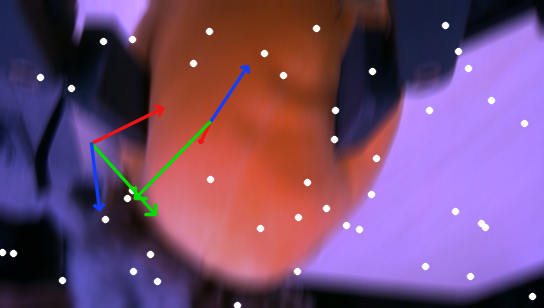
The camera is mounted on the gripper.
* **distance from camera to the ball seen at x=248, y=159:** 7 centimetres
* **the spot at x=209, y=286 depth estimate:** 11 centimetres
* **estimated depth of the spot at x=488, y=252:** 36 centimetres
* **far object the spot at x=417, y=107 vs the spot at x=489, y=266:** the spot at x=489, y=266
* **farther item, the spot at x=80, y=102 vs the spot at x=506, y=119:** the spot at x=506, y=119
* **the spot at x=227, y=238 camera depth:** 8 centimetres
